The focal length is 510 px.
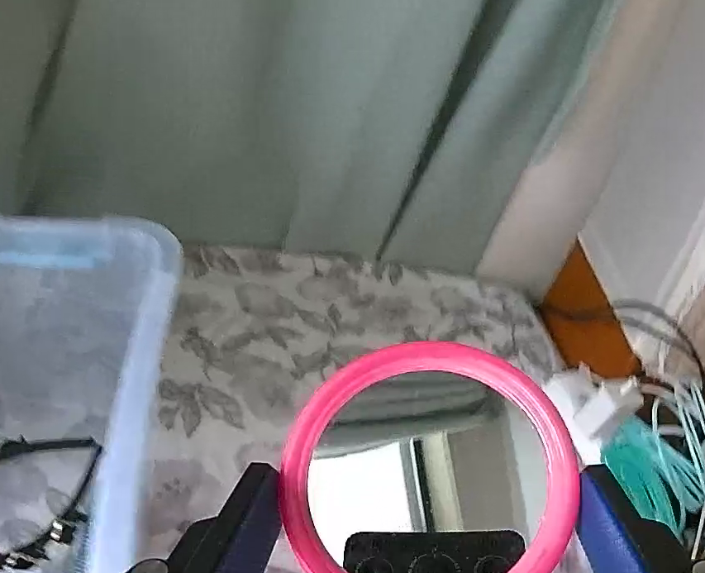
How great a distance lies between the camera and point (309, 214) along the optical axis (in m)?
0.53

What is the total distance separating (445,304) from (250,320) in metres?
0.22

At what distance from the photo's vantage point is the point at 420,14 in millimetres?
380

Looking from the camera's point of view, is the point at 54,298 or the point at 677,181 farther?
the point at 677,181

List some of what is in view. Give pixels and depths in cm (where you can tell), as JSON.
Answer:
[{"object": "round pink-rimmed mirror", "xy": [427, 488]}, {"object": "black headband", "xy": [14, 500], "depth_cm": 28.7}]

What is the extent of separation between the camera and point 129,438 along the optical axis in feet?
0.61

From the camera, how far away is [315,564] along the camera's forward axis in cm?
10.0

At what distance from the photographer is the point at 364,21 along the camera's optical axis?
387mm

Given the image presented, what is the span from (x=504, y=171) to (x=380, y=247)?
162 millimetres

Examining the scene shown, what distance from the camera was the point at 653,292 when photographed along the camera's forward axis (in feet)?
1.37

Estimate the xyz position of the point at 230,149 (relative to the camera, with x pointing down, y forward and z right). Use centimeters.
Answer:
(-13.2, 46.7, -11.9)

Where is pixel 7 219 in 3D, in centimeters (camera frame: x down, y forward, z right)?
(-5.0, 27.8, -23.0)

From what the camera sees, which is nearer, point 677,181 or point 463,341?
point 677,181

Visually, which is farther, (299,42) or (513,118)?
(513,118)

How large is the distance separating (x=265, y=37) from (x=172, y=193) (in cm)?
18.6

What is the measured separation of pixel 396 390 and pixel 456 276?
518 millimetres

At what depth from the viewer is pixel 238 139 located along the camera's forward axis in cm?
46.0

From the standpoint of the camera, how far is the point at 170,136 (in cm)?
44.5
